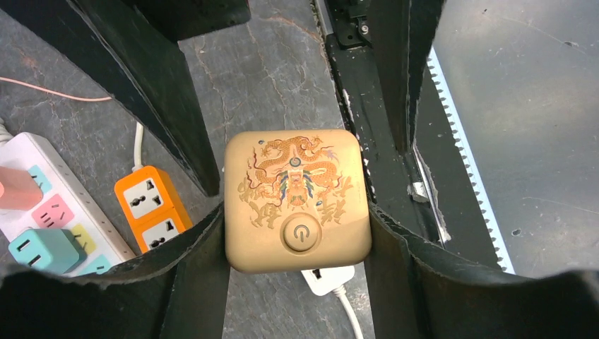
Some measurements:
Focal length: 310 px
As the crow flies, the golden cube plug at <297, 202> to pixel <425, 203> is 27.2 cm.
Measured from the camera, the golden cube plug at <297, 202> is 11.7 cm away.
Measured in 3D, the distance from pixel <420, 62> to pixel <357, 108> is 26.7 cm.
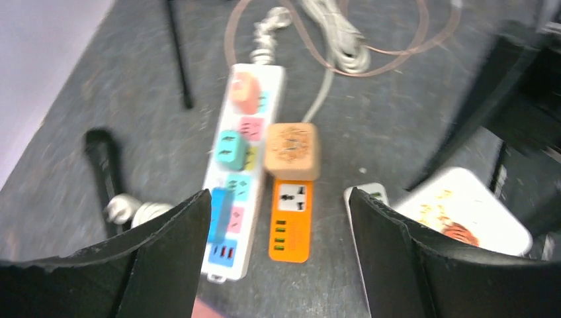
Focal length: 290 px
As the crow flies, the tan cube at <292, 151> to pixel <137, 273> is 25.2 cm.
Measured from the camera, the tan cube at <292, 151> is 31.7 cm away.
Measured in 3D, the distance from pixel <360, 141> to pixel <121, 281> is 36.8 cm.
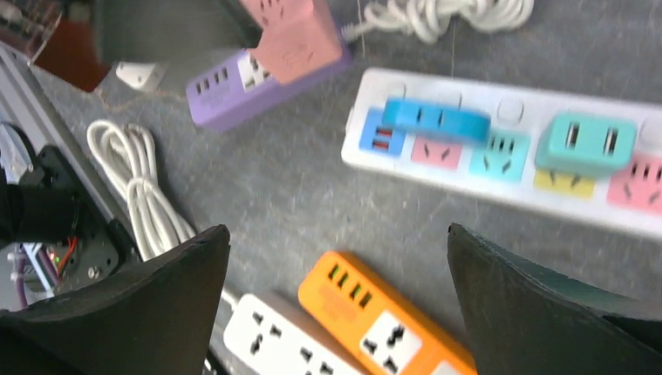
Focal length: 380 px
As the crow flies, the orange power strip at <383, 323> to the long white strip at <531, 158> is 15.1 cm.
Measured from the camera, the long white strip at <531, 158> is 24.4 cm away.
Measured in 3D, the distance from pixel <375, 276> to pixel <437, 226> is 6.2 cm.
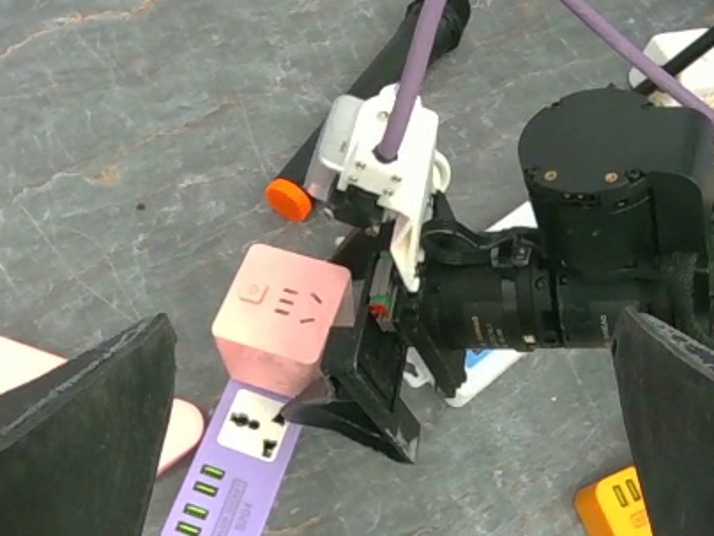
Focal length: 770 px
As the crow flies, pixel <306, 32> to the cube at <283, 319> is 30.8 cm.
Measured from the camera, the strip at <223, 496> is 41.6 cm away.
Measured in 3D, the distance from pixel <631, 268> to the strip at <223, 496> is 25.0 cm.
